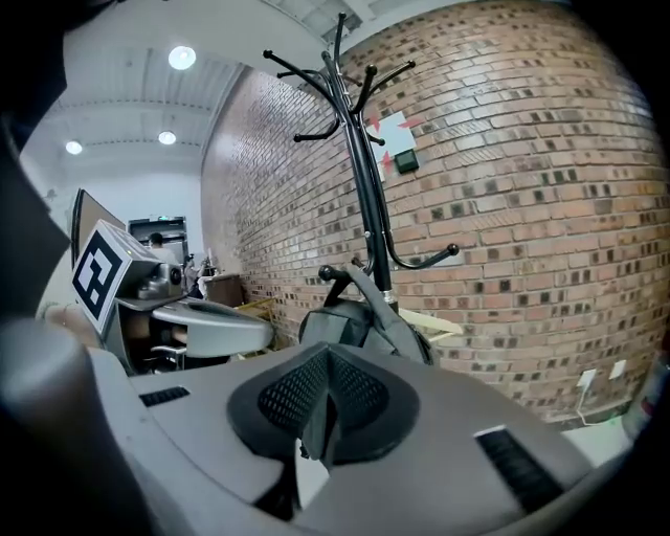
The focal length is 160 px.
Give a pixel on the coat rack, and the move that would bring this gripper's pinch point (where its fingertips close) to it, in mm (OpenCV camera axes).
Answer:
(360, 177), offset (57, -227, 175)

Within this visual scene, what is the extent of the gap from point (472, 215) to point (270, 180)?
4.615ft

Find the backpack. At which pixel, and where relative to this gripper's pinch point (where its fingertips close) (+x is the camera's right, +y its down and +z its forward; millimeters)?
(352, 318), offset (36, 32, 145)

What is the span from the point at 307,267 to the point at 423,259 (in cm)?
71.8

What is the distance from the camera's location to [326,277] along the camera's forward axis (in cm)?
21.4

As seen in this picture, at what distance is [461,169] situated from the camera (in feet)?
1.455

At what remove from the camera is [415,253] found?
0.621 metres

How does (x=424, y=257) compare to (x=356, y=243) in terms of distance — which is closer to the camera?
(x=424, y=257)

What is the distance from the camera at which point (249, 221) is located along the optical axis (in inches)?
61.89

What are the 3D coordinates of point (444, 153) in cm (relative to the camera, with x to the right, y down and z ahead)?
(42.7, -44.3, 46.5)

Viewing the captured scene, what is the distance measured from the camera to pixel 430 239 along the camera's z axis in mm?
571

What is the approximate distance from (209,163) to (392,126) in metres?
4.636

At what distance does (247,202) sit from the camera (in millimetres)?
1558

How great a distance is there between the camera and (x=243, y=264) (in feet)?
6.171

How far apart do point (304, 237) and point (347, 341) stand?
0.884 m

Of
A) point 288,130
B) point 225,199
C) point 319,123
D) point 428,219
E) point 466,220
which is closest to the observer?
point 466,220

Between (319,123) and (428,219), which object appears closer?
(428,219)

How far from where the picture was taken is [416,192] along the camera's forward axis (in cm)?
57.2

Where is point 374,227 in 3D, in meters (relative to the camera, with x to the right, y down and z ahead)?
(0.072, -0.072, 0.280)
